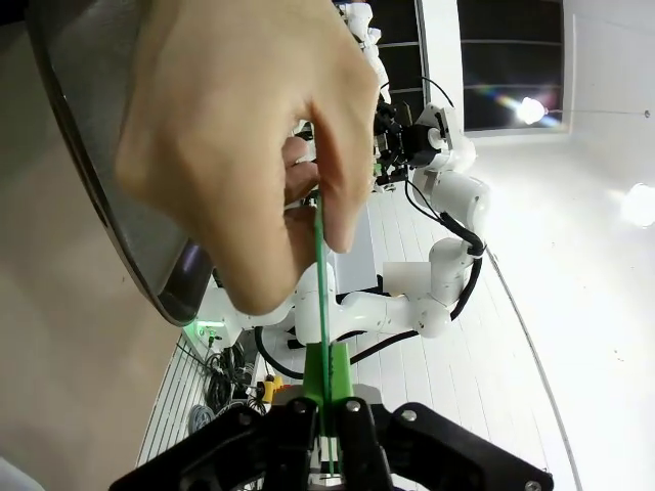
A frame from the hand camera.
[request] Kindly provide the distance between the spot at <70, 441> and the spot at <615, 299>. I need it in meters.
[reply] 3.680 meters.
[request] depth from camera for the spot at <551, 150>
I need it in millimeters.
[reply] 4673 millimeters.
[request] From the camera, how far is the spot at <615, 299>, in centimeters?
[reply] 258.6 centimeters.
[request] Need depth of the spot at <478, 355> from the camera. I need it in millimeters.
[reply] 2633 millimeters.
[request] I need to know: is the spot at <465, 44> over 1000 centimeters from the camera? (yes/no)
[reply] No.
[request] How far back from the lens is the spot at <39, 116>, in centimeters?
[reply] 33.8 centimeters.
